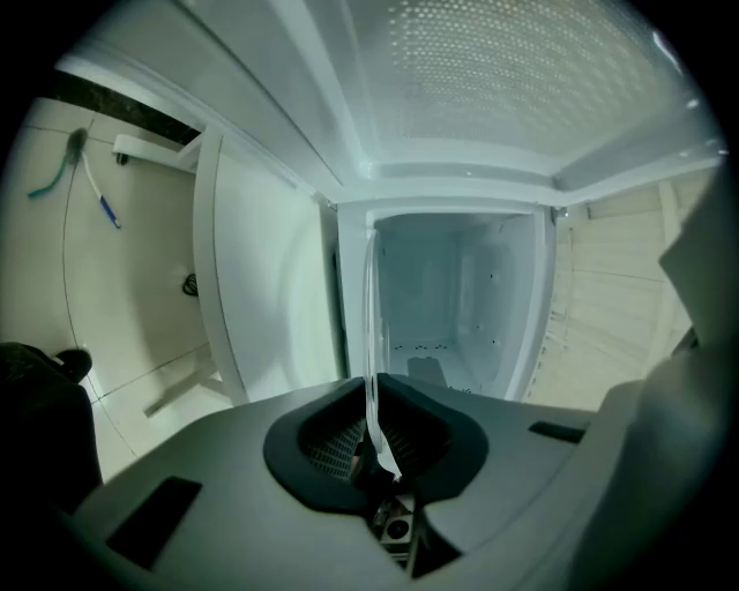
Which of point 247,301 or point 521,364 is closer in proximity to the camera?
point 247,301

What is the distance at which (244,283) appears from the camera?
0.101 meters

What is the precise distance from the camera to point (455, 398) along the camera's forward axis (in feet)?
0.226

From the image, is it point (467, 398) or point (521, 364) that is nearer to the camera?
point (467, 398)

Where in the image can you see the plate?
(372, 335)

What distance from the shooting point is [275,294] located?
0.109 m

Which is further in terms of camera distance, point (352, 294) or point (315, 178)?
point (352, 294)

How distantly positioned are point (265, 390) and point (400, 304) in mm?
344

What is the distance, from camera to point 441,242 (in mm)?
365

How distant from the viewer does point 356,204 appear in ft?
0.490

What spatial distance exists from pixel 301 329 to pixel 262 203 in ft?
0.323

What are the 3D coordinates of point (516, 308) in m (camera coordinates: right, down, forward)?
(0.176, 0.017, 0.176)

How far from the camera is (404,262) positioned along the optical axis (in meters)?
0.387

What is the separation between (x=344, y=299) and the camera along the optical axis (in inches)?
6.91

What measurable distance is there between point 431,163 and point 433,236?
28.7cm

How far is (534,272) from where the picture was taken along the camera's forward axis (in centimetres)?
14.9

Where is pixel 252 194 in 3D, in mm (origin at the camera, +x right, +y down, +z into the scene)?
(-68, -58, 81)

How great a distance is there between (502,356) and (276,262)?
0.280 m
